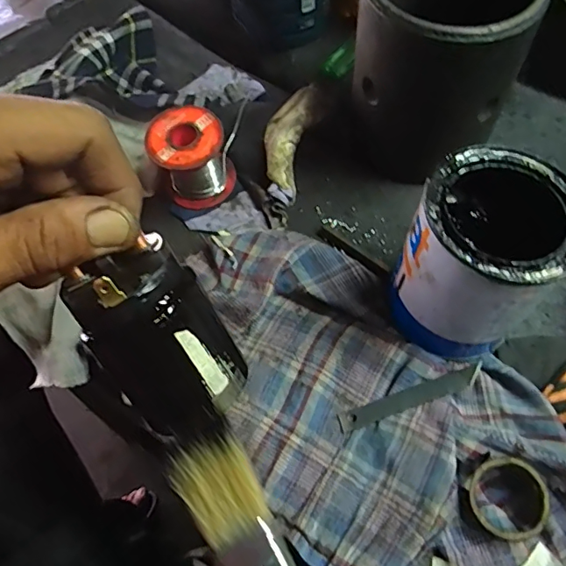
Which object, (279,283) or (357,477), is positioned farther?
(279,283)

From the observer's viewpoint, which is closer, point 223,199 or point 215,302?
point 215,302

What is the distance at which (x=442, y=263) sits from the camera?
9.56 inches

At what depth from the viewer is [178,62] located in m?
0.460

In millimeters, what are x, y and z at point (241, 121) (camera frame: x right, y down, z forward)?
(-32, -125, 385)

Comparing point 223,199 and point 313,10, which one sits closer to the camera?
point 223,199

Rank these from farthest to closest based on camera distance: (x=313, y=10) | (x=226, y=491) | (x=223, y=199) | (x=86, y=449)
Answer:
1. (x=86, y=449)
2. (x=313, y=10)
3. (x=223, y=199)
4. (x=226, y=491)

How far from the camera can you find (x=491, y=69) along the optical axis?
29.0 cm

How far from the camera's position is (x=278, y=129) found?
371mm

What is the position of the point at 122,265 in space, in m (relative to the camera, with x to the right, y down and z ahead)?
(-0.060, -0.006, 0.190)

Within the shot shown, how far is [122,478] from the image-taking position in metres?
1.044

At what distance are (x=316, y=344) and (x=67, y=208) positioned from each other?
0.183m

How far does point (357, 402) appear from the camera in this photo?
0.993 feet

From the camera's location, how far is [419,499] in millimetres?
268

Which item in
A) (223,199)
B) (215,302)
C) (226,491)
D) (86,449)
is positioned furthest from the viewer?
(86,449)

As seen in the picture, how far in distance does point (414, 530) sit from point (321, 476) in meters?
0.056

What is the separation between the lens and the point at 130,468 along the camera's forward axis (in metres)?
1.046

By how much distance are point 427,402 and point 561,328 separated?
111 millimetres

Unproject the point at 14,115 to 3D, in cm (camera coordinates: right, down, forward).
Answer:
(-8.3, -5.2, 15.8)

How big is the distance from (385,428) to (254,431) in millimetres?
77

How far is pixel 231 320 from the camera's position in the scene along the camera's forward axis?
0.327m

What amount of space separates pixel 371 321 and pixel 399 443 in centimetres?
7.9

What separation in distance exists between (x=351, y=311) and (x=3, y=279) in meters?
0.210
